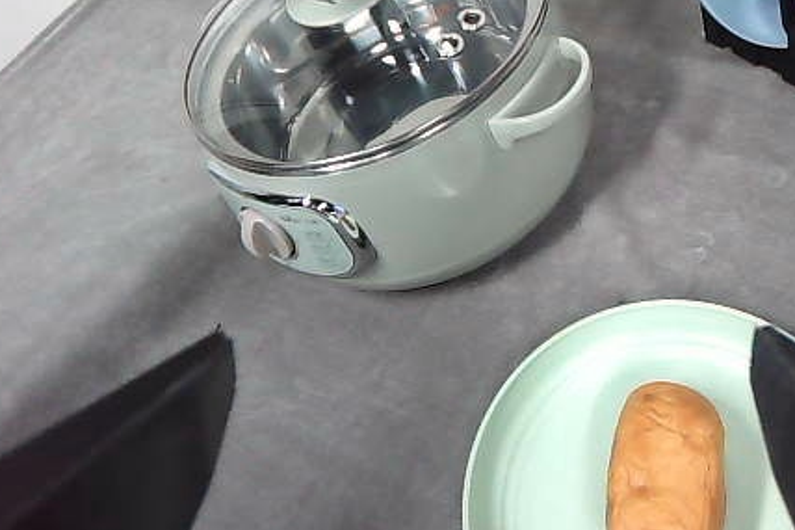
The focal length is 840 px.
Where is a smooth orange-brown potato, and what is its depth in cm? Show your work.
Position in the image: (665, 491)
Edge pixels: (608, 482), (723, 482)
Size in pixels = 723 - 608 = 115 px
True size ≈ 5.0 cm
Distance = focal length · true size / size in pixels = 840 · 5.0 / 115 = 36.5 cm
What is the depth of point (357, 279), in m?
0.51
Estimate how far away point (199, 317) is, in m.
0.58
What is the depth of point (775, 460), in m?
0.12
